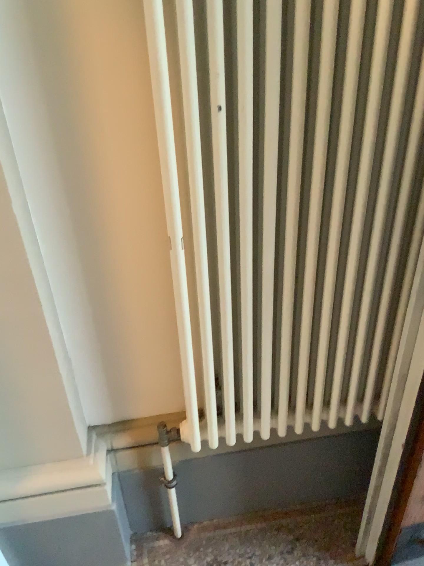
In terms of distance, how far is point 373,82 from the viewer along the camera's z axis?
80cm

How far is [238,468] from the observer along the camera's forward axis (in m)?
1.39

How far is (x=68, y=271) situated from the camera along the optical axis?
3.40 ft

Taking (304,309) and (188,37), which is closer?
(188,37)

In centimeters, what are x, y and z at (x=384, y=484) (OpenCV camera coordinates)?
(42, 51, 114)

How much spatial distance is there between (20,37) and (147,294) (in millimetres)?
569

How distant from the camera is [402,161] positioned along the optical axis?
886mm

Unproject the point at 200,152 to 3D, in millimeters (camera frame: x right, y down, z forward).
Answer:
(-18, -222, 838)

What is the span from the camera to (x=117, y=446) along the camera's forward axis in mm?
1258

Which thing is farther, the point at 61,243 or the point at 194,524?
the point at 194,524

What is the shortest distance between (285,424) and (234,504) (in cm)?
44

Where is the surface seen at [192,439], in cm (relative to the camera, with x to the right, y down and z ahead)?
(-5, 43, 123)

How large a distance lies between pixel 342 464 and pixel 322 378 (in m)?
0.48

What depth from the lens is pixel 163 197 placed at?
0.93 metres

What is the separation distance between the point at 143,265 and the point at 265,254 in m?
0.28

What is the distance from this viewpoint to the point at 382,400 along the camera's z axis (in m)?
1.10

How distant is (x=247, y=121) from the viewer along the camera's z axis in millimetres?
804

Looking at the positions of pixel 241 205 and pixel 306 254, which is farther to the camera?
pixel 306 254

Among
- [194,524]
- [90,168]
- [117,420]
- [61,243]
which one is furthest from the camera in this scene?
[194,524]

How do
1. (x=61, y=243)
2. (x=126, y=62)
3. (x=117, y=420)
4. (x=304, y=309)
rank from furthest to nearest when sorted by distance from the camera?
(x=117, y=420)
(x=304, y=309)
(x=61, y=243)
(x=126, y=62)

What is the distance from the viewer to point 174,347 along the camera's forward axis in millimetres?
1199

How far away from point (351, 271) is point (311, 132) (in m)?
0.33

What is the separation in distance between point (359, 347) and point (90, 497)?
0.78 m
